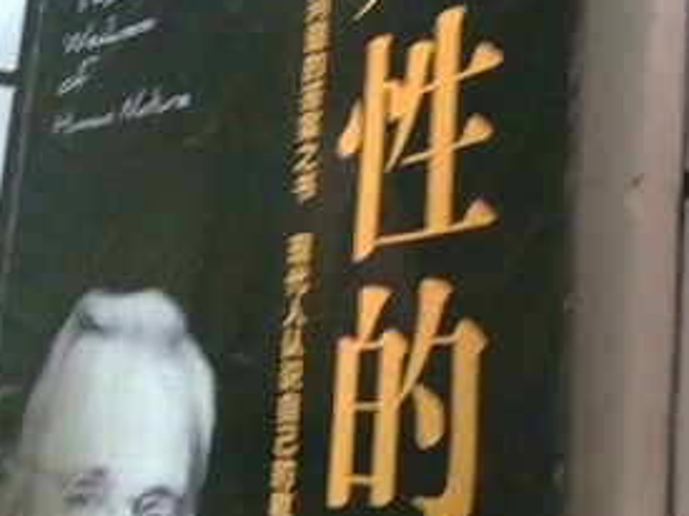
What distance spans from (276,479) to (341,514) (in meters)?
0.015

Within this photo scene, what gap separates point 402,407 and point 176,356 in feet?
0.173

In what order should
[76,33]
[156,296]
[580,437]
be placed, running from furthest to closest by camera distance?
[76,33] > [156,296] > [580,437]

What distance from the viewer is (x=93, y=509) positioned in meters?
0.176

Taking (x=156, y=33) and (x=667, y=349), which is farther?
(x=156, y=33)

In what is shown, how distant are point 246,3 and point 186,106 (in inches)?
0.82

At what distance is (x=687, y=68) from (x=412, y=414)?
6.2cm

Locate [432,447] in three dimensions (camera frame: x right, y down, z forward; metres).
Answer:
(0.011, 0.024, 0.124)

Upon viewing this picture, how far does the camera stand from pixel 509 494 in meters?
0.113

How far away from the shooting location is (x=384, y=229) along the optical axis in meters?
0.137

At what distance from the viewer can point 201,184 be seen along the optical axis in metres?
0.172

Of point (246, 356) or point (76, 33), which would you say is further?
point (76, 33)

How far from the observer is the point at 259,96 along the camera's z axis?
6.49 inches

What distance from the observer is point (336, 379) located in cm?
13.9

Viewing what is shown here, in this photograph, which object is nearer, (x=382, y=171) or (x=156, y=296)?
(x=382, y=171)

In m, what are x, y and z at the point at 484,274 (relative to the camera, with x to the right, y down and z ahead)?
(0.017, 0.002, 0.121)

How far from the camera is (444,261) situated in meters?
0.127

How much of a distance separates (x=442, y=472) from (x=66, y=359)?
9.4cm

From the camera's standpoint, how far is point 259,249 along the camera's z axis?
15.8cm

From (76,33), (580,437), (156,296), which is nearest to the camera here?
(580,437)

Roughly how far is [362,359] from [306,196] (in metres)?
0.029

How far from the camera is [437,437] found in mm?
123

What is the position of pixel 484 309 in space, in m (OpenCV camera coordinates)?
(0.017, 0.006, 0.120)
